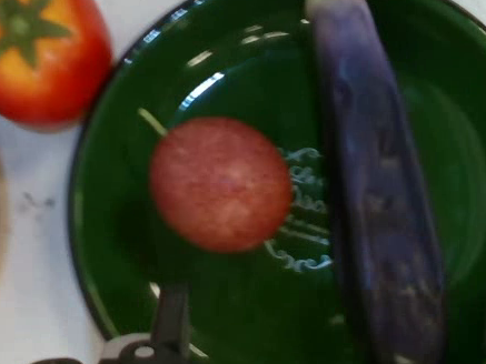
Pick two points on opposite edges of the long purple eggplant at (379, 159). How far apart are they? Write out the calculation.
Real size ≈ 4.2 cm
Endpoints: (328, 170), (416, 152)
Apparent size = √((416 − 328)² + (170 − 152)²) = 90 px
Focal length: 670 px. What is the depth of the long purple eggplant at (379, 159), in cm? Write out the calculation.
Distance from the camera = focal length × real size / apparent size = 670 × 4.2 / 90 = 31.3 cm
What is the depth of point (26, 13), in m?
0.305
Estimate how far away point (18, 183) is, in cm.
35.6
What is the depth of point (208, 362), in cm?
33.3
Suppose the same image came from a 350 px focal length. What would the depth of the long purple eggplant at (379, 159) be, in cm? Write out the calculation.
Distance from the camera = focal length × real size / apparent size = 350 × 4.2 / 90 = 16.3 cm
